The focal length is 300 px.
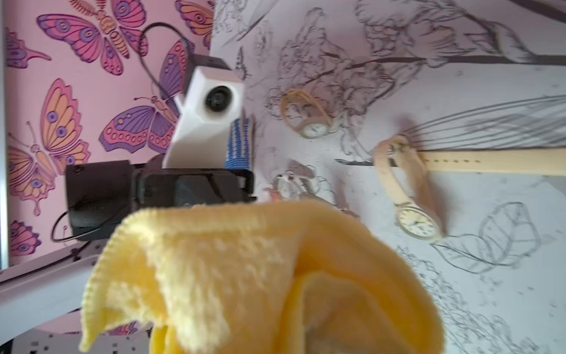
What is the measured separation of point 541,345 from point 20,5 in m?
0.773

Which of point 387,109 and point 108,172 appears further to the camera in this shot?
point 387,109

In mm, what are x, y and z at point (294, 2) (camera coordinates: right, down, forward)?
(13, -216, 393)

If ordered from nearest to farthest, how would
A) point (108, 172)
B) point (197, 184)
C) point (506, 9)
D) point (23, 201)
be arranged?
point (197, 184) → point (506, 9) → point (108, 172) → point (23, 201)

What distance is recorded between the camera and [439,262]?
264mm

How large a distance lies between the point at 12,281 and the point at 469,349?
0.393 m

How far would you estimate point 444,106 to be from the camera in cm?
25.8

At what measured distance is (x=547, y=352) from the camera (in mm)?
219

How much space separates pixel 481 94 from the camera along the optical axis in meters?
0.238

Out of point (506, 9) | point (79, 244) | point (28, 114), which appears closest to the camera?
point (506, 9)

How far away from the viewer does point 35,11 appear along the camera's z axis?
0.465 m

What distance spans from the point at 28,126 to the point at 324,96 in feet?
1.876

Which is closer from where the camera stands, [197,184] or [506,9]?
[197,184]

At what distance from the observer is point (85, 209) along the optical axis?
0.778ft

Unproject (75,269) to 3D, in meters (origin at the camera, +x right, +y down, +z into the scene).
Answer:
(-0.207, 0.086, 0.269)

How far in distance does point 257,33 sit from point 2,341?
47.8cm

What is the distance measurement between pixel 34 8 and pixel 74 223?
484 millimetres

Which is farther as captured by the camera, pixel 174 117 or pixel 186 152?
pixel 174 117

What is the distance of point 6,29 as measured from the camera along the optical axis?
446mm

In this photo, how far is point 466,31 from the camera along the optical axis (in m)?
0.244

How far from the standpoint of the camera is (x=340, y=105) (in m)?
0.338

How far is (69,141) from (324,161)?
541 millimetres

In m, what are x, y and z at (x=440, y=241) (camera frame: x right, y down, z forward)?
(0.120, 0.046, 0.262)
